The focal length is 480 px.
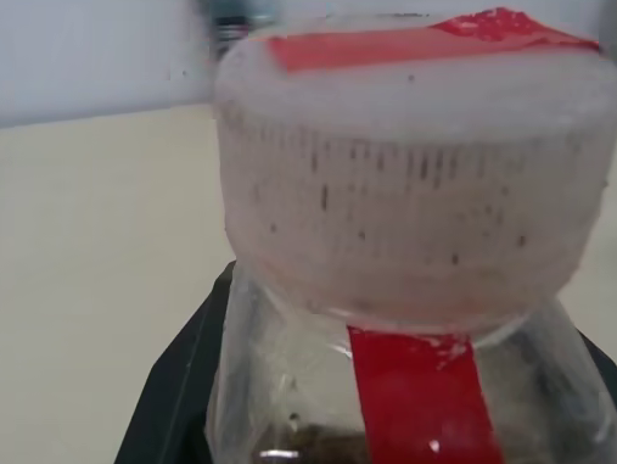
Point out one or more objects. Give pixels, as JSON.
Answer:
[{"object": "red-and-white cap", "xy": [416, 156]}]

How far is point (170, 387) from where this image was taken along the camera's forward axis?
0.220ft

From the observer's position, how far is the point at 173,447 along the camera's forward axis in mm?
60

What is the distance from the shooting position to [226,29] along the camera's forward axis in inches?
18.02

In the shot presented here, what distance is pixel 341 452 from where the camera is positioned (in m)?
0.067

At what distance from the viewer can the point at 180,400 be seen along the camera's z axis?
0.213ft

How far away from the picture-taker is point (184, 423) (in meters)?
0.063
